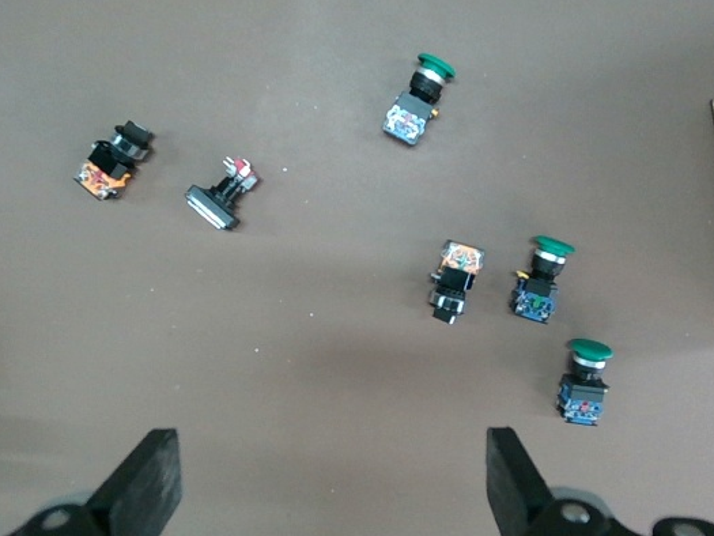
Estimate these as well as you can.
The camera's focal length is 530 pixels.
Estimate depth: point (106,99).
51.0cm.
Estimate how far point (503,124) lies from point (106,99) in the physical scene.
38.4cm.
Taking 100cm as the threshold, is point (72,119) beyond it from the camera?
Nope.
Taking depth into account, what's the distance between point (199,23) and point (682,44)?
45.3cm.
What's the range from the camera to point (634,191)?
49.6cm.
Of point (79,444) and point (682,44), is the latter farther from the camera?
Nope.
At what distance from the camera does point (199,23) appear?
49.4cm.
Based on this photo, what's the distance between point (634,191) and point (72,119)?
55.0cm.
